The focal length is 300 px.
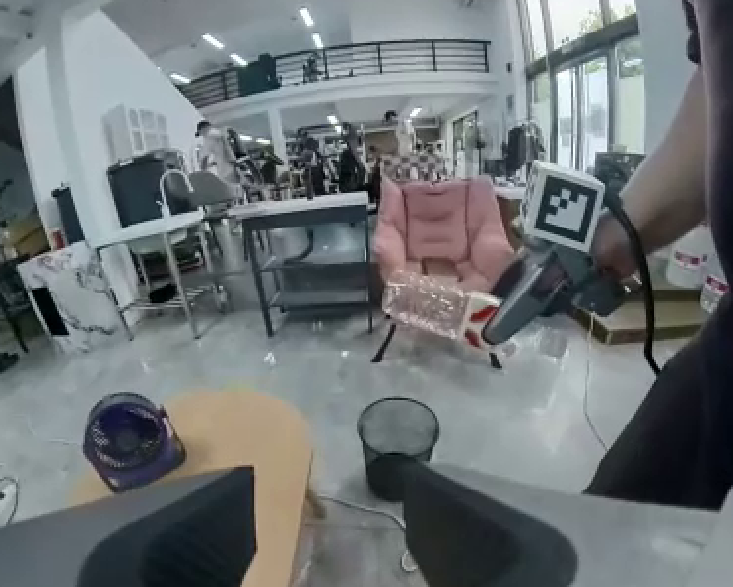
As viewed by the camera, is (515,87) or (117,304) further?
(515,87)

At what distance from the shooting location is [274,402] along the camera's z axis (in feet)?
2.11

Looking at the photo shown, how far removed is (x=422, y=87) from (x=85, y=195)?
694.7 cm

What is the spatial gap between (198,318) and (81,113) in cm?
194.4

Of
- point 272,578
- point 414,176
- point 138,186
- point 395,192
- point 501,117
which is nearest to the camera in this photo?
point 272,578

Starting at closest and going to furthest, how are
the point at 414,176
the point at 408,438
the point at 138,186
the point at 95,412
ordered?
the point at 95,412 → the point at 408,438 → the point at 138,186 → the point at 414,176

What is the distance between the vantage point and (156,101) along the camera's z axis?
10.815ft

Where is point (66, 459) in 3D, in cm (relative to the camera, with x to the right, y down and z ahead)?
(-135.2, 73.8, 81.9)

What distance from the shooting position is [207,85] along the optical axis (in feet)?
18.05

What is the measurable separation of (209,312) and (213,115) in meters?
6.04

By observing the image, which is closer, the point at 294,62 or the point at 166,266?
the point at 166,266

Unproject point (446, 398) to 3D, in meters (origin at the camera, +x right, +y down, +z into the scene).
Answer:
(0.359, 0.458, 1.257)

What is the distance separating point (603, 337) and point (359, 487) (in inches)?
64.06

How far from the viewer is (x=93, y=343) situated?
176.5 cm

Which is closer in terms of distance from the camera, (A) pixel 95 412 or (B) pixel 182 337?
(A) pixel 95 412

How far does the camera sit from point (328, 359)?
1565 mm

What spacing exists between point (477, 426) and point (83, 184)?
2.95 meters

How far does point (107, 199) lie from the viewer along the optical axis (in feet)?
6.04

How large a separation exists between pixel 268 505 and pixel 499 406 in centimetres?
108.5

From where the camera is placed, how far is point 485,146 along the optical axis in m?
6.59

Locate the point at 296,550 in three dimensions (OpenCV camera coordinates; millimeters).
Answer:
(-94, 383, 341)

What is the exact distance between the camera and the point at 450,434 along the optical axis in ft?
3.52

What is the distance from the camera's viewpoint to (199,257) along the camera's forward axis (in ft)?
7.63
